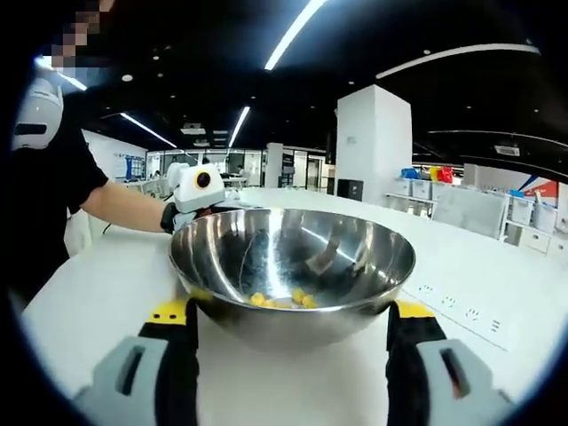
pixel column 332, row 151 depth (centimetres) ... 376
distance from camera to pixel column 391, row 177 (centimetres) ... 262
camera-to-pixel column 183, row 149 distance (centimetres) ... 542
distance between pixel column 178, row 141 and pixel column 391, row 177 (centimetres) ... 639
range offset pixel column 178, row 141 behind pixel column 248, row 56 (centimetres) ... 322
